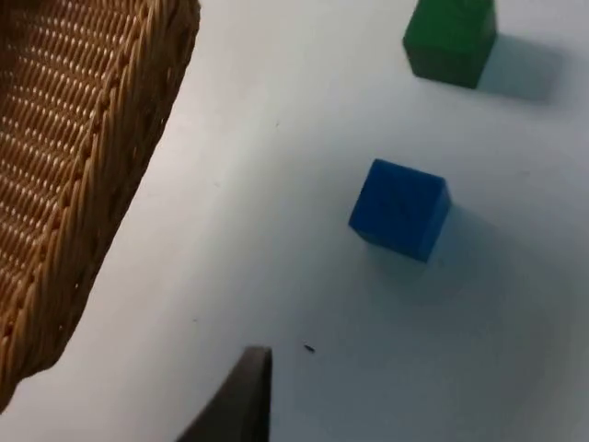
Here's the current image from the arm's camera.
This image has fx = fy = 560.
Looking through the camera, the green cube @ column 448, row 41 is about 0.385 m away.
Of the blue cube @ column 401, row 209 and the spot at column 158, row 222, the one in front from the camera's view is the blue cube @ column 401, row 209.
The spot at column 112, row 212 has a depth from the camera of 0.277 m.
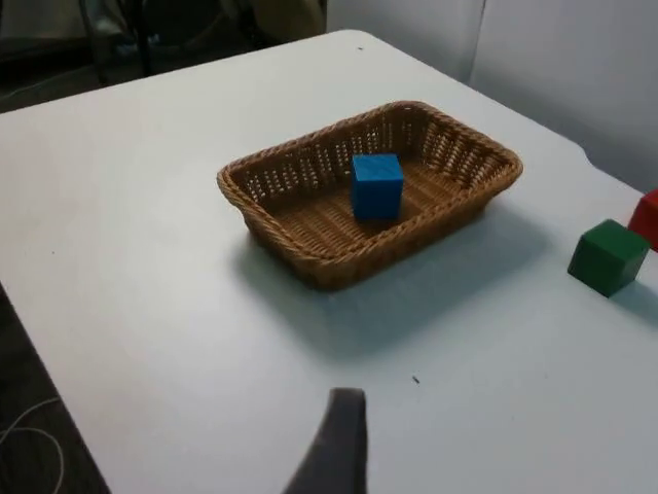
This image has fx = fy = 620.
Looking through the camera, the basket @ column 309, row 258 is about 0.546 m away.
Of the cube @ column 377, row 184 and the spot at column 387, row 378, the one in front from the camera's view is the spot at column 387, row 378.
The spot at column 167, row 23 has a depth from the camera of 2.824 m.
